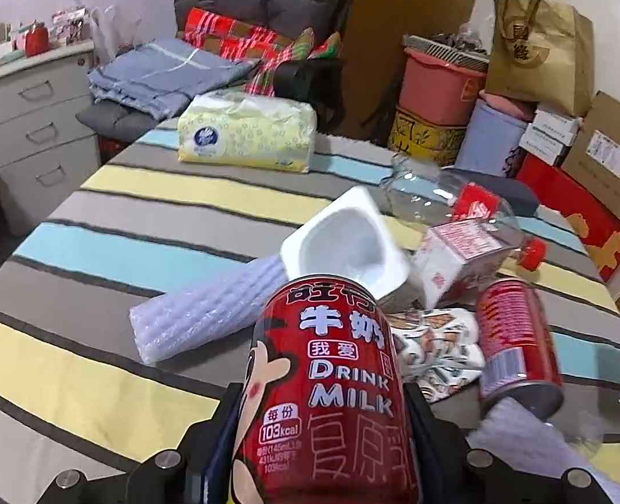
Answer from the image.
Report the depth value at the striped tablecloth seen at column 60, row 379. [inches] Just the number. 5.7
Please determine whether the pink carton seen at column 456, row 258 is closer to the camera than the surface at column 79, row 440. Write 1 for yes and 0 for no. 0
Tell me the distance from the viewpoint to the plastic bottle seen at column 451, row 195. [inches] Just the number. 10.6
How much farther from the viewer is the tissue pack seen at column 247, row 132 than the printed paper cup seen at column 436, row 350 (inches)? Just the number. 6.0
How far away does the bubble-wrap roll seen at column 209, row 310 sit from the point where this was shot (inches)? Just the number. 6.7
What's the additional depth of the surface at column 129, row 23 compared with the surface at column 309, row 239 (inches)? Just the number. 30.0
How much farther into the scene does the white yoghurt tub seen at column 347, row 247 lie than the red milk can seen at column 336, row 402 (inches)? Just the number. 4.0
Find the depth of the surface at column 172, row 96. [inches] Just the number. 21.6
